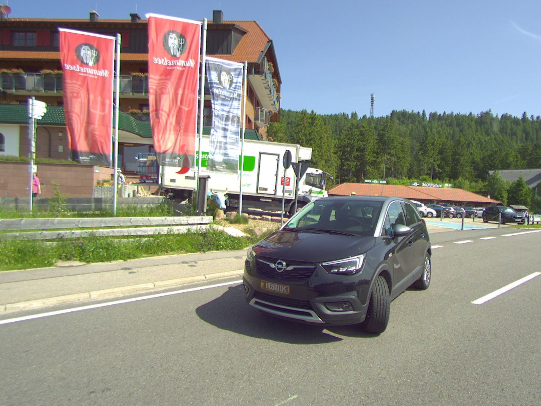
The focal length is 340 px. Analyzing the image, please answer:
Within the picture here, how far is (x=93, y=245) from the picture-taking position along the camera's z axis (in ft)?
24.3

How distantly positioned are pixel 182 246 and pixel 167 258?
102 centimetres

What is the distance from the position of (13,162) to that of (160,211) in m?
16.0

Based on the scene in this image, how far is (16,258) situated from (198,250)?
3649 mm

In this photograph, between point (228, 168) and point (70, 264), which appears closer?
point (70, 264)

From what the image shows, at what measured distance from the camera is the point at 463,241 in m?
12.8

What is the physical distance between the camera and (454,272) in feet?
23.7

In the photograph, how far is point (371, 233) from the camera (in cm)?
426

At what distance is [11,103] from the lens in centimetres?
2383

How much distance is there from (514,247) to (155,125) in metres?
12.2

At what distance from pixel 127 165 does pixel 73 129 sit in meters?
17.6

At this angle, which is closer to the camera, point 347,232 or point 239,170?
point 347,232

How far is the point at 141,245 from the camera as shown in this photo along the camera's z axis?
817 cm

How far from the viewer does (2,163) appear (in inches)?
814

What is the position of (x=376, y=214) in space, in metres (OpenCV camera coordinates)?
(1.38, 0.15, 4.41)

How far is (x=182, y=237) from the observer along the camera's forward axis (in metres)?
8.90

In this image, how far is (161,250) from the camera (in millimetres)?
8296

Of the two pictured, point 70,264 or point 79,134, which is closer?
point 70,264

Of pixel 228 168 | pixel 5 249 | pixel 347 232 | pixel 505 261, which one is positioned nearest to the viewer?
pixel 347 232

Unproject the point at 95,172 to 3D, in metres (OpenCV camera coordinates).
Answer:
(-10.38, -1.74, 20.46)

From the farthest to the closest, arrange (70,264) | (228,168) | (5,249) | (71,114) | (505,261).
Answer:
1. (228,168)
2. (71,114)
3. (505,261)
4. (70,264)
5. (5,249)

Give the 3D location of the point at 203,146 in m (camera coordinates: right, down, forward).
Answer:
(-3.28, -2.67, 16.70)

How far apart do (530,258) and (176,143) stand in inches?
406
